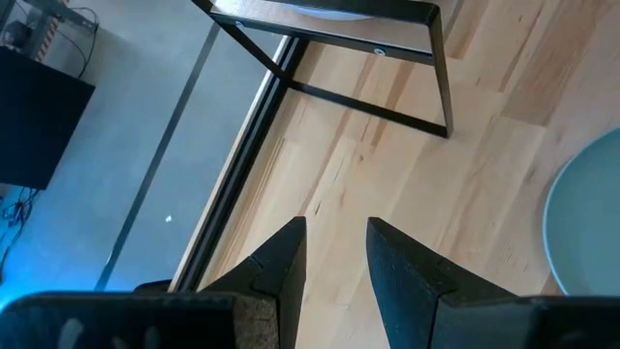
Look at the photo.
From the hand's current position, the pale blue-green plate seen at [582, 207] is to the right.
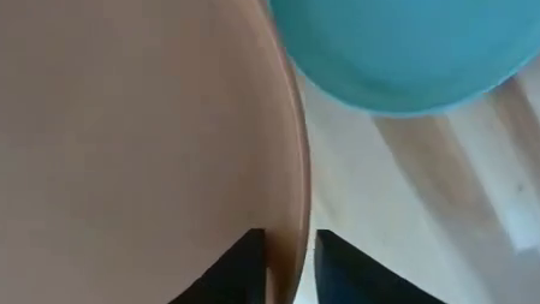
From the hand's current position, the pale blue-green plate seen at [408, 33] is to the right.
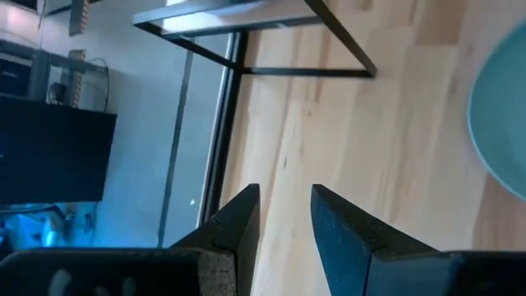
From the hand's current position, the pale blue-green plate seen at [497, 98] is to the right.
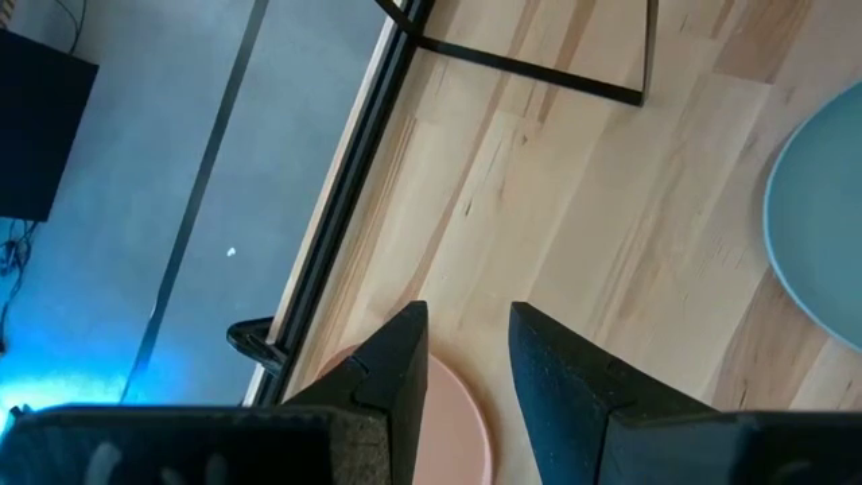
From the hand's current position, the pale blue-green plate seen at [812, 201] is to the right.
